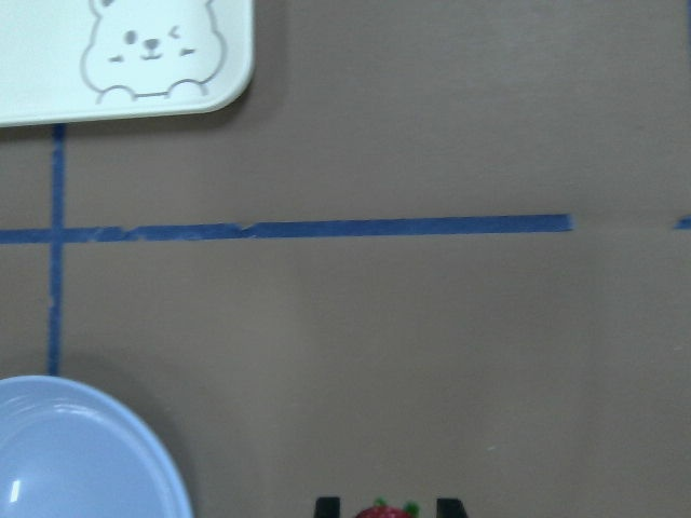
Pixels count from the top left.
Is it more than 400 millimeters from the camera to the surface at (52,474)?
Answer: no
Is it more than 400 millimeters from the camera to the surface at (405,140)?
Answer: no
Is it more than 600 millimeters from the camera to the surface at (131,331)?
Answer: no
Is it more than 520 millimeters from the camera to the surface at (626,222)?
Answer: no
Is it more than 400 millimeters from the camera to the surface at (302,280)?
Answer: no
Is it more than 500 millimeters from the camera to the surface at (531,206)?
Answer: no
